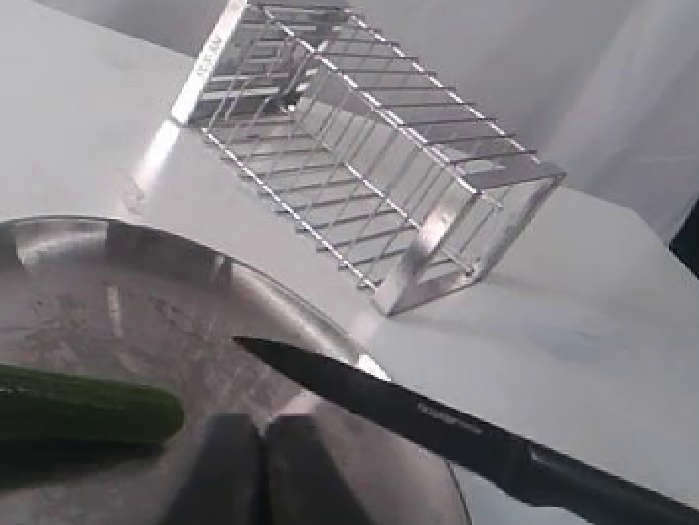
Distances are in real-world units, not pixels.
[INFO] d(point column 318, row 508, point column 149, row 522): 277 mm
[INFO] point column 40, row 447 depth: 350 mm
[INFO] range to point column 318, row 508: 93 mm
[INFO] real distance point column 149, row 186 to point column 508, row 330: 261 mm
